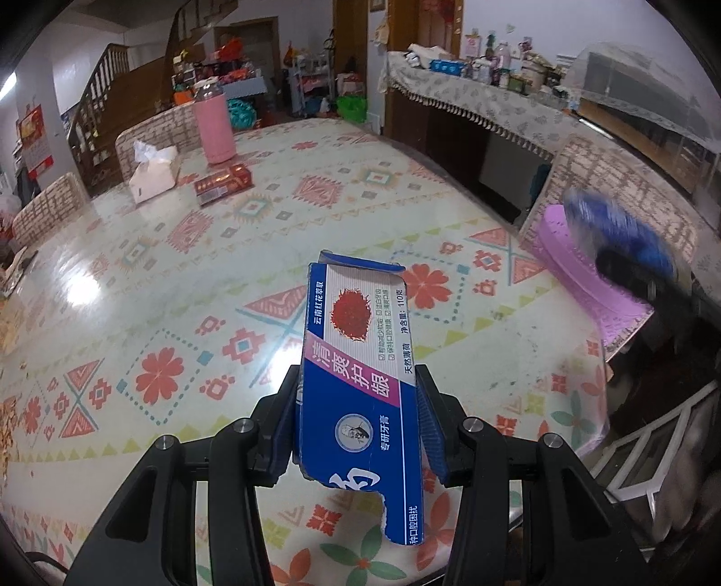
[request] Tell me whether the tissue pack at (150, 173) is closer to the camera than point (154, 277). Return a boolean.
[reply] False
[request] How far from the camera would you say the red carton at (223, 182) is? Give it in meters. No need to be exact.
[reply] 0.35
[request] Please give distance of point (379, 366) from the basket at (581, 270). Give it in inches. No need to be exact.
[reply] 11
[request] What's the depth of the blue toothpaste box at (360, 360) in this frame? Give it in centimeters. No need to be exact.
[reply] 11
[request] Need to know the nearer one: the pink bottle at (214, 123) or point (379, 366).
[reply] point (379, 366)
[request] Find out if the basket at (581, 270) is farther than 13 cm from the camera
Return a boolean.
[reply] True
